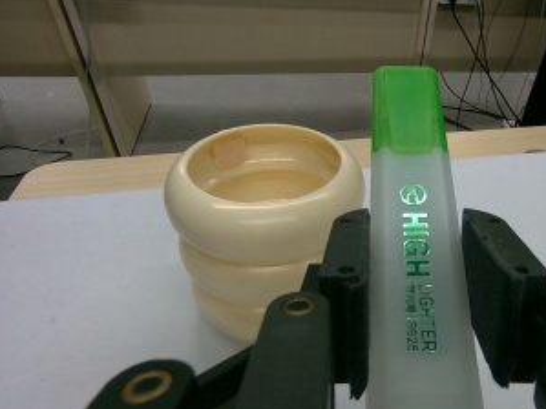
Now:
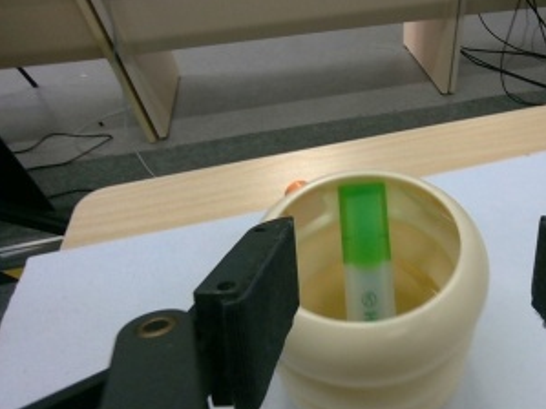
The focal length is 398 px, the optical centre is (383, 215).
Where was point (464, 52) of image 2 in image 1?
hidden
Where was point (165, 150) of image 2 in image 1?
hidden
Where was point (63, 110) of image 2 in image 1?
[22, 125]
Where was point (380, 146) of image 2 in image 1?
hidden
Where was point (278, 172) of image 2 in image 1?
hidden
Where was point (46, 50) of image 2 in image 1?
[15, 63]
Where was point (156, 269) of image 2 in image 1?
[95, 220]
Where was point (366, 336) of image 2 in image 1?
[252, 216]
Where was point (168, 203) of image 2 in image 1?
[117, 178]
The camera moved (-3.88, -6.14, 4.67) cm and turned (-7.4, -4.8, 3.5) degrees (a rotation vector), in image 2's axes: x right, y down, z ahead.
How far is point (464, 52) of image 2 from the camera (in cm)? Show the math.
Match in image 1: hidden, so can't triangulate
Depth by eye ≈ 197.0 cm
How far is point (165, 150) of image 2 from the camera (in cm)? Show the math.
Match in image 1: hidden, so can't triangulate
Depth by eye ≈ 148.4 cm
